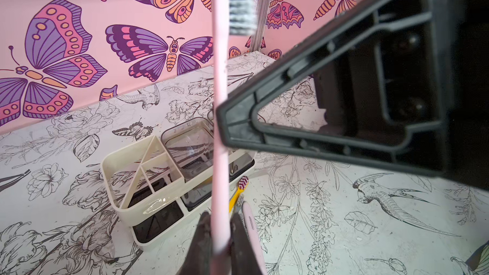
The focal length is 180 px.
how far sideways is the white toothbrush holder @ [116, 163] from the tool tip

Looks like 13.0 centimeters left.

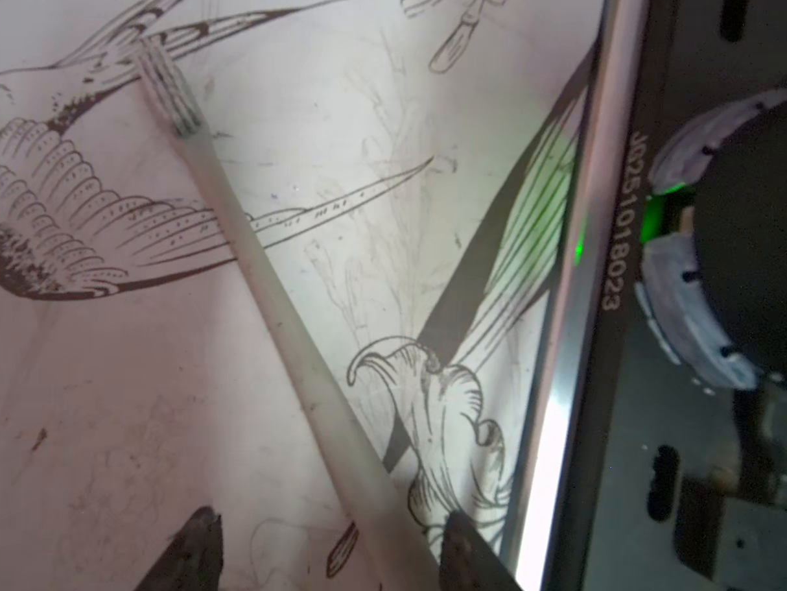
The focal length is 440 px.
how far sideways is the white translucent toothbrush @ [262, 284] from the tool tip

Looks like 1.8 centimeters left.

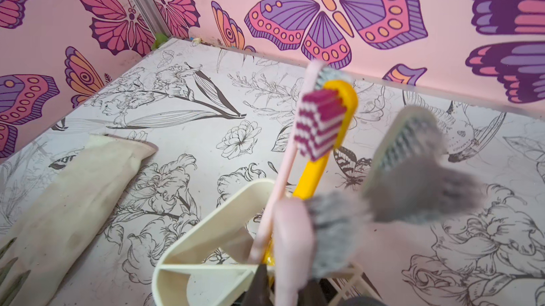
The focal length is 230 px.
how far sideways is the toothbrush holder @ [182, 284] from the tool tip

Looks like 5.3 centimeters left.

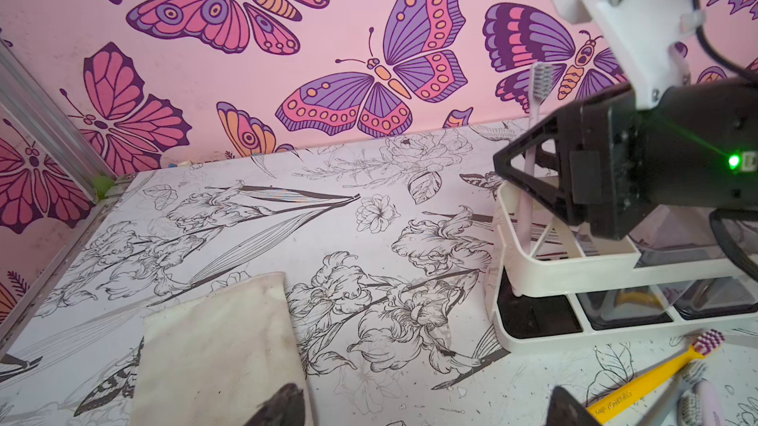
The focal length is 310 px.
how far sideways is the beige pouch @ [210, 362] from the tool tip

Looks like 18.2 centimeters left.

